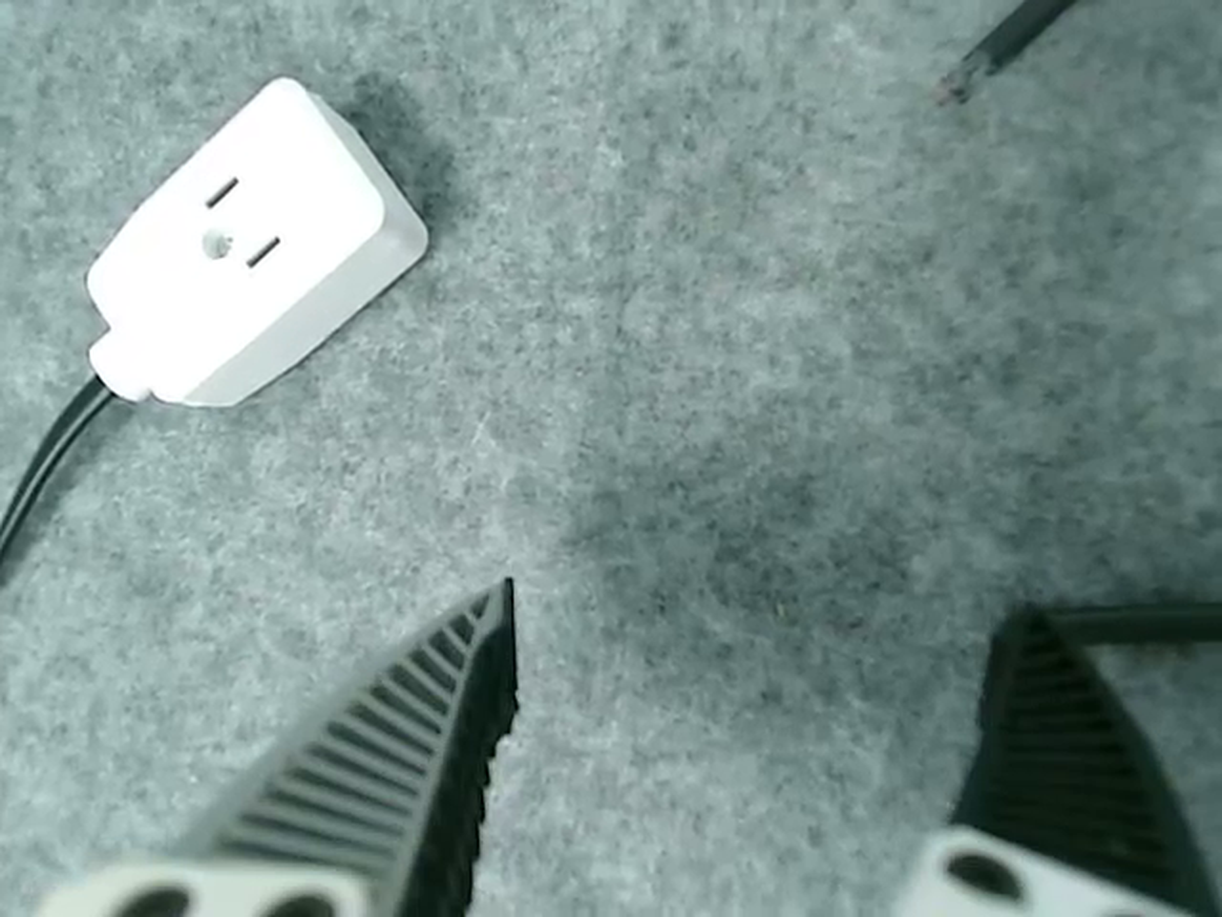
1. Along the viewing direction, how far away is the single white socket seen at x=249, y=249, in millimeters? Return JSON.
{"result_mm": 108}
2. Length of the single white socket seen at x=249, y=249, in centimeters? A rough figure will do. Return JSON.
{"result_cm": 5}
